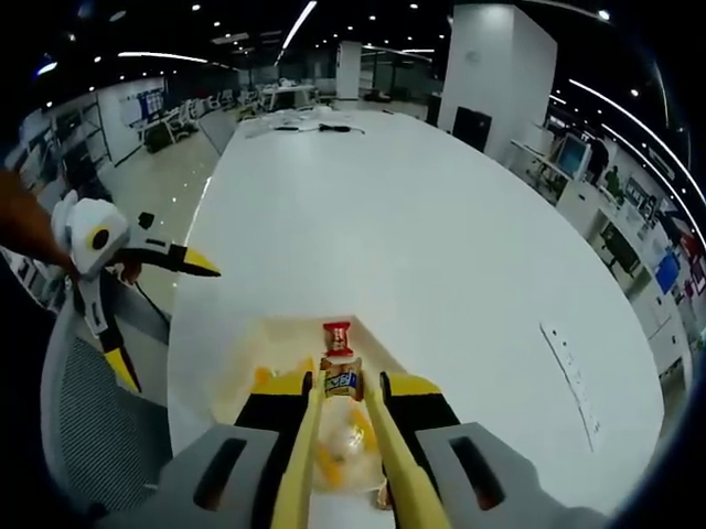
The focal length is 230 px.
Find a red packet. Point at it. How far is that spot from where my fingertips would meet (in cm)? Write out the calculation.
Where the fingertips would meet: at (368, 363), depth ≈ 12.8 cm
Red packet: at (337, 331), depth ≈ 26.1 cm
Forward = object depth - fingertip depth = 26.1 - 12.8 = 13.3 cm
Right of the fingertips ≈ -2.5 cm
Down from the fingertips ≈ 1.7 cm
Total distance = √(forward² + right² + down²) = √(13.3² + (-2.5)² + 1.7²) = 13.6 cm
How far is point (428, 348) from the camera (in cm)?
27.7
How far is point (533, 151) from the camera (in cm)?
154.1
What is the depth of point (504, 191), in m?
0.644
